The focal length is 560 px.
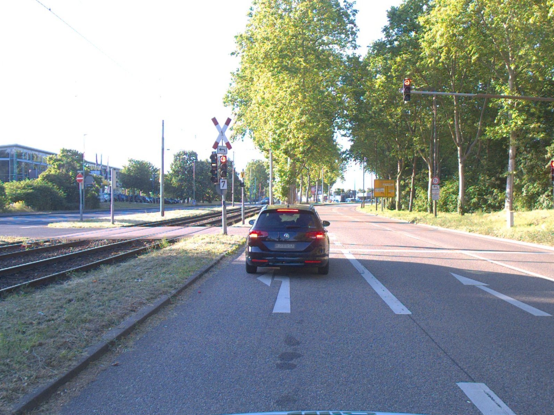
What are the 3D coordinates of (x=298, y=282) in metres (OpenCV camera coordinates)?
(0.42, 1.40, 11.00)

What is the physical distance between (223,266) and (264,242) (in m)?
2.37

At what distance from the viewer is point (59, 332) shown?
597 cm

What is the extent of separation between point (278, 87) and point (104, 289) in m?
36.9

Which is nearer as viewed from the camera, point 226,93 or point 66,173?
point 226,93

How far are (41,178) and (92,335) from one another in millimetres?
77166

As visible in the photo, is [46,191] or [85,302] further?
[46,191]

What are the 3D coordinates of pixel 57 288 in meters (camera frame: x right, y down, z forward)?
(-3.52, 1.25, 9.18)

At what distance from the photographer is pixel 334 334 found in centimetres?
672

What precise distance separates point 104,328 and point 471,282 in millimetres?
7397

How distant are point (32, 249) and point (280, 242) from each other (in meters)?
12.2

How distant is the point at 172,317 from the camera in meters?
7.65

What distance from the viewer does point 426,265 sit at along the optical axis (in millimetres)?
13938

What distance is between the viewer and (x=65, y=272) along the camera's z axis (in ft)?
44.0

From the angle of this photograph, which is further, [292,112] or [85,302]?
[292,112]

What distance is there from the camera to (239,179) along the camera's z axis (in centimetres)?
3422

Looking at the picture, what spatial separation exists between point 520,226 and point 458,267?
51.5ft

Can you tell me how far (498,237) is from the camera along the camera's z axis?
2513cm

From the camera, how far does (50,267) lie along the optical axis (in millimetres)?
14233

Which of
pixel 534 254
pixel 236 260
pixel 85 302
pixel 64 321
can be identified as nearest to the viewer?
pixel 64 321

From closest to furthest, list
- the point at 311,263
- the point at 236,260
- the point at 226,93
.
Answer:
the point at 311,263 < the point at 236,260 < the point at 226,93

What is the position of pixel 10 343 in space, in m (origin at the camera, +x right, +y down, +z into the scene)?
(-2.39, 1.16, 5.14)

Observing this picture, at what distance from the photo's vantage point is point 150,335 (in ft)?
21.6
